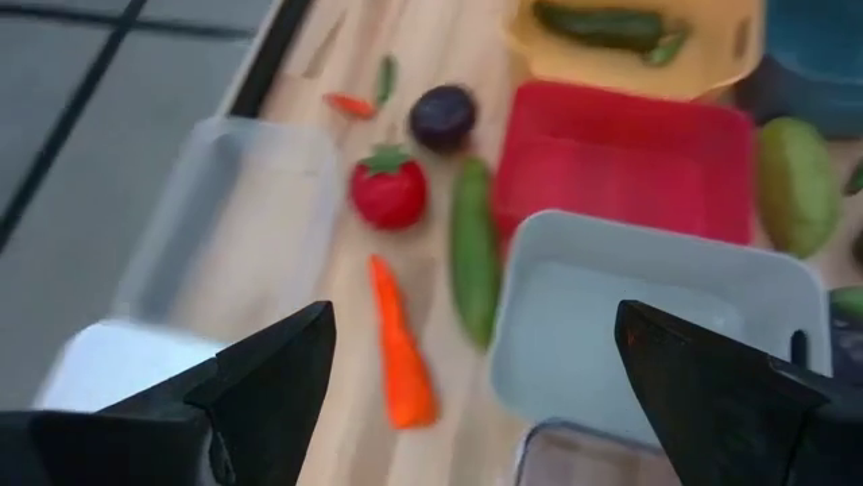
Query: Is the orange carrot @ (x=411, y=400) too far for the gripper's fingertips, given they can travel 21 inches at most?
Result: No
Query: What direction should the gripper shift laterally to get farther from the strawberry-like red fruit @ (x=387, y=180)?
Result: right
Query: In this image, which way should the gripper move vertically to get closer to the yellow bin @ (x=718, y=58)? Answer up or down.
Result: up
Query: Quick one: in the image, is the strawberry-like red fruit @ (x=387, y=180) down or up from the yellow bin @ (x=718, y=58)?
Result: down
